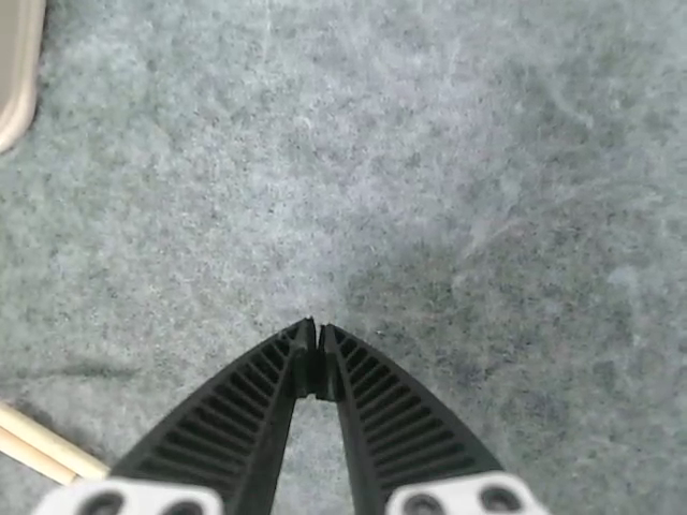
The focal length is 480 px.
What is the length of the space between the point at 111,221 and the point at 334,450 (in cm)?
10.3

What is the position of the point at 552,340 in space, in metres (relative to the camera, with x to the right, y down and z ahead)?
(0.057, 0.023, 0.139)

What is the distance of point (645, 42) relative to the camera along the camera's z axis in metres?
0.146

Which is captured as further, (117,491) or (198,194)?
(198,194)

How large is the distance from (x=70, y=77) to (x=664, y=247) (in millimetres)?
198

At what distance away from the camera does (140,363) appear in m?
0.154

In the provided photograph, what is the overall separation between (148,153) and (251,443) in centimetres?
11.3

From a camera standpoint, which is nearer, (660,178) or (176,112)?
(660,178)

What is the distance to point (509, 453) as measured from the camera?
0.138 metres

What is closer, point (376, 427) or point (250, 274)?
point (376, 427)

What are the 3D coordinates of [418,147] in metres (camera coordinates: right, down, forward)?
(0.020, -0.035, 0.151)

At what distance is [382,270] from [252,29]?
3.61 inches

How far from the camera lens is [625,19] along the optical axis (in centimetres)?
14.7

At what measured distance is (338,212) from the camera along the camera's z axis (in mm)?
152

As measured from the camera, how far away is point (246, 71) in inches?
6.32

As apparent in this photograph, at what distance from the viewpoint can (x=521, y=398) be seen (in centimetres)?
13.9

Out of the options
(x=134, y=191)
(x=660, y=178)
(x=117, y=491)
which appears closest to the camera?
(x=117, y=491)

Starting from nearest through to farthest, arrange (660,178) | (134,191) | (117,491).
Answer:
(117,491), (660,178), (134,191)

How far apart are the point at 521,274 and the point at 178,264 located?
10.6cm

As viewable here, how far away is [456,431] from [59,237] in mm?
144

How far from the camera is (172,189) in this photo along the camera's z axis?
159 mm

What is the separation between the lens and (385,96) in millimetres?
154

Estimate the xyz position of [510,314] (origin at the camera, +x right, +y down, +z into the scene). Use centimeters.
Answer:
(4.6, 1.6, 14.2)
